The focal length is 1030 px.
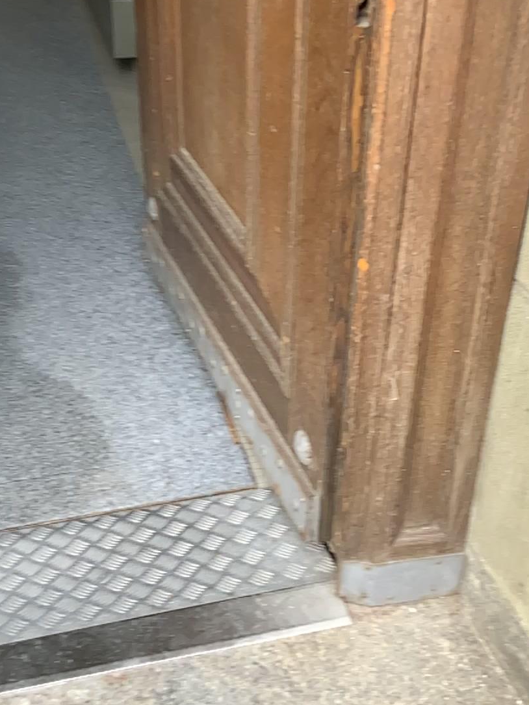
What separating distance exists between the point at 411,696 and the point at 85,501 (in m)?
0.75

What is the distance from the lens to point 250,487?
2.06 m

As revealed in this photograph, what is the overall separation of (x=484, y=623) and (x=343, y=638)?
0.23 meters

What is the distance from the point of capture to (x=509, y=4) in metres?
1.21

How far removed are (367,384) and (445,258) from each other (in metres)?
0.22

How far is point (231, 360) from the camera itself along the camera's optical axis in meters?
2.08

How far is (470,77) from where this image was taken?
125 cm

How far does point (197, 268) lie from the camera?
2167 mm

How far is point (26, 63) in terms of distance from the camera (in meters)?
4.00

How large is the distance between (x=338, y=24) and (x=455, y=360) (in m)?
0.51

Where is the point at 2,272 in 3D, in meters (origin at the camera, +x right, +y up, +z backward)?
(-0.70, 0.21, -2.75)

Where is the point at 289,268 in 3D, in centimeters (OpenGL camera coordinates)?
(4, 14, -167)

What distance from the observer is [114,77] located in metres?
3.81

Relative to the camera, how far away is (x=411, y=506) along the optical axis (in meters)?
1.67

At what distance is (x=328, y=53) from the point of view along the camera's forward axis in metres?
1.38

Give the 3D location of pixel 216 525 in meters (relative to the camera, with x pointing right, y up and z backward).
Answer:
(-0.09, -0.33, -1.96)

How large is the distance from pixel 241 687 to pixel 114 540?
424mm
